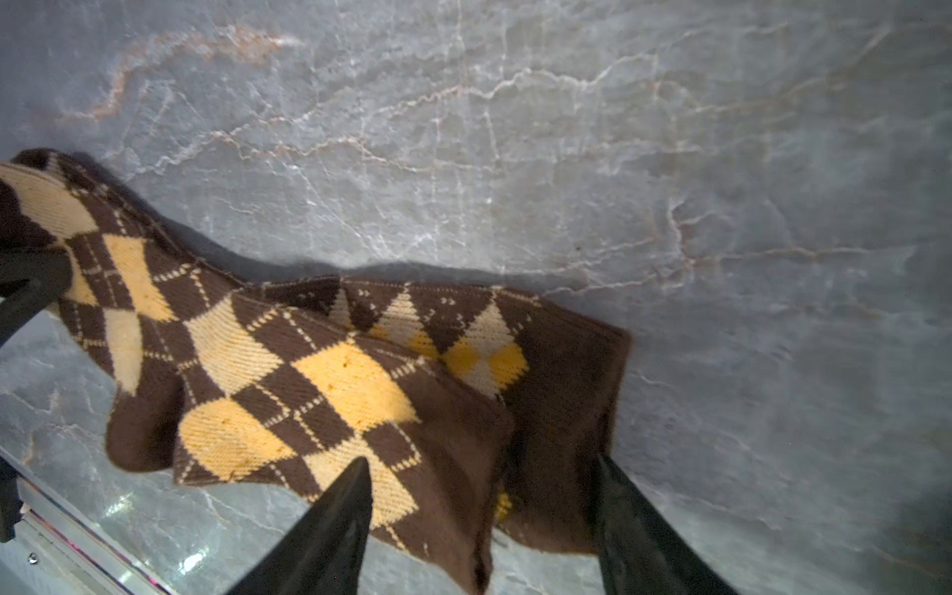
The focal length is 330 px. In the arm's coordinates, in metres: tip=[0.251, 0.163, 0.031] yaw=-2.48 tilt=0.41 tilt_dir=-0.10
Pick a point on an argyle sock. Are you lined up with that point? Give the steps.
Argyle sock: at (275, 393)
Going straight down, the gripper lands at: (491, 453)
Offset right in the image ≈ -0.090 m
Offset up in the image ≈ 0.004 m
Image right, in the arm's axes = (cos(yaw), sin(yaw)) = (cos(-2.48), sin(-2.48)) = (-0.789, -0.614)
Image up, in the arm's axes = (-sin(yaw), cos(yaw)) = (0.614, -0.789)
Move = offset right × image right + offset up × image up = -0.090 × (-0.789, -0.614) + 0.004 × (0.614, -0.789) = (0.073, 0.052) m
Goal = tip + move = (0.251, 0.163) + (0.073, 0.052) = (0.324, 0.215) m
Distance to move = √(0.073² + 0.052²) = 0.090 m
Lined up (within 0.02 m)? 0.090 ≥ 0.02, so no
